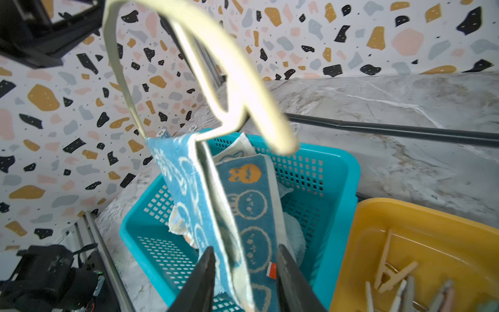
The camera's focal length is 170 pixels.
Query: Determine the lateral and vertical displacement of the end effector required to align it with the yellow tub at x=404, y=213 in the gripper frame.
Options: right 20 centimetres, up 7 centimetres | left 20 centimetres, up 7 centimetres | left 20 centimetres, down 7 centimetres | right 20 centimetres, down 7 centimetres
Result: right 20 centimetres, down 7 centimetres
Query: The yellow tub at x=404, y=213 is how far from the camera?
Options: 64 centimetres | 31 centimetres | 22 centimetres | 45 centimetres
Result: 22 centimetres
